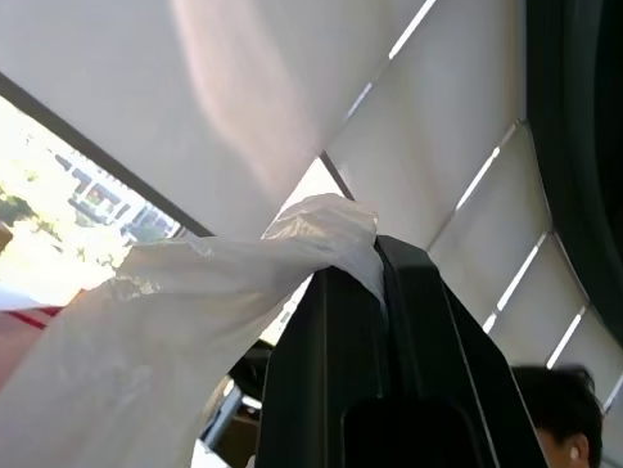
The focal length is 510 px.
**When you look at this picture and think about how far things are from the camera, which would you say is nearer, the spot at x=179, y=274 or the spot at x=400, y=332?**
The spot at x=400, y=332 is the nearer one.

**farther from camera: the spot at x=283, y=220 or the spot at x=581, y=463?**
The spot at x=581, y=463, by depth.

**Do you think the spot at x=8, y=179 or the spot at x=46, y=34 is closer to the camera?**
The spot at x=46, y=34 is closer.

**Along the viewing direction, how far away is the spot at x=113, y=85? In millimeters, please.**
The depth is 1009 mm.

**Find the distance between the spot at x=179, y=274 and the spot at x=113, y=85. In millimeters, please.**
Roughly 1029 mm.

